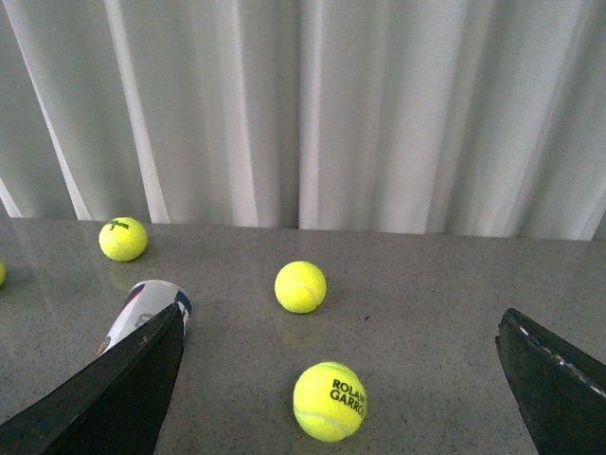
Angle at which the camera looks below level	30°
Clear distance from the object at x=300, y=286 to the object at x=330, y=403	12.4 cm
